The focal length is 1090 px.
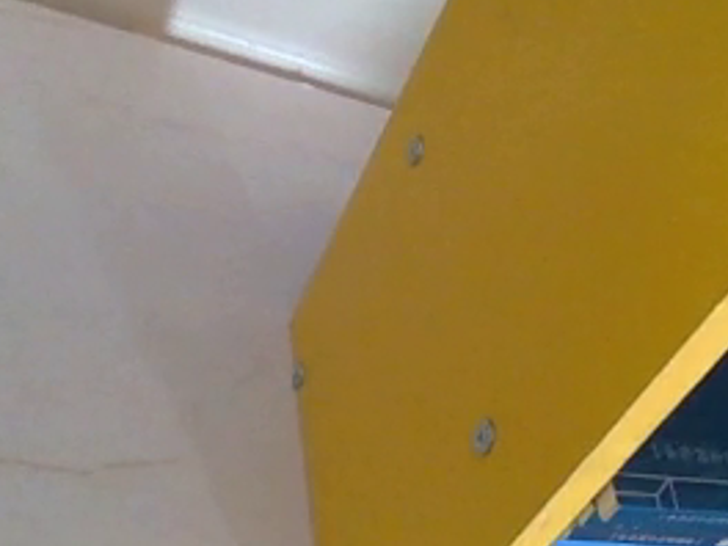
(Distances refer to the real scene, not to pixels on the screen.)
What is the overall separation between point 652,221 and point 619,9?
66mm

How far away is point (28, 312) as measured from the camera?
46.4cm

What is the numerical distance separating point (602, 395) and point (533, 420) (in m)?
0.034

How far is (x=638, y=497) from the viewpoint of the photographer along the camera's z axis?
0.922ft

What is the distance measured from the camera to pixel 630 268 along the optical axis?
0.257 m

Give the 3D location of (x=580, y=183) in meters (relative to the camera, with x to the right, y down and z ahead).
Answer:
(0.058, -0.024, 0.287)

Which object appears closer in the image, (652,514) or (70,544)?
(652,514)

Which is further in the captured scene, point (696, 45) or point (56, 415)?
point (56, 415)

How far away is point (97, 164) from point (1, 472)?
0.181 metres

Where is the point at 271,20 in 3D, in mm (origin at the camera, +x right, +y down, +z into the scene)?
(-50, -141, 635)

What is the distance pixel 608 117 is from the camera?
0.917 ft

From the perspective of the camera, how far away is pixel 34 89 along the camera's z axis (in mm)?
562

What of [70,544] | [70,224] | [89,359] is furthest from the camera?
[70,224]

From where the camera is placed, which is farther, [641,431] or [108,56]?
[108,56]

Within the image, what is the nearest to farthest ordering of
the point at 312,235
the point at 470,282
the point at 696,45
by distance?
1. the point at 696,45
2. the point at 470,282
3. the point at 312,235

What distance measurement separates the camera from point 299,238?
0.555m

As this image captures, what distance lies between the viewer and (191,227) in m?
0.533

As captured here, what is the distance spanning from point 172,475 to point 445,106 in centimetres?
17.8

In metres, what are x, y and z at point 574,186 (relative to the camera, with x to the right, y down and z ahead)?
(0.057, -0.023, 0.290)

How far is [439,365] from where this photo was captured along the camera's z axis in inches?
13.84

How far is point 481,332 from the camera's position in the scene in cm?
32.7

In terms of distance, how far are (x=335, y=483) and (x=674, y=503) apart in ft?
0.557

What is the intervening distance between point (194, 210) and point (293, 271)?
0.055 meters
